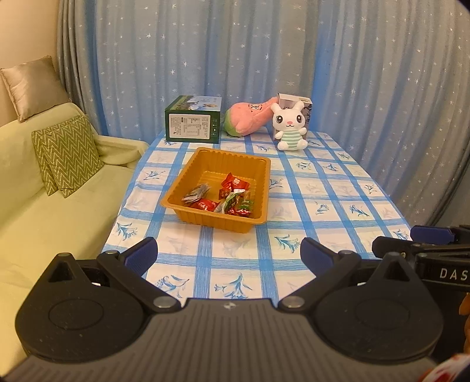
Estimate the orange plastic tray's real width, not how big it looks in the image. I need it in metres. 0.214 metres.
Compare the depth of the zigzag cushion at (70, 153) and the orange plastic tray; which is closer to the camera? The orange plastic tray.
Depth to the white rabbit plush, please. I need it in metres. 0.755 metres.
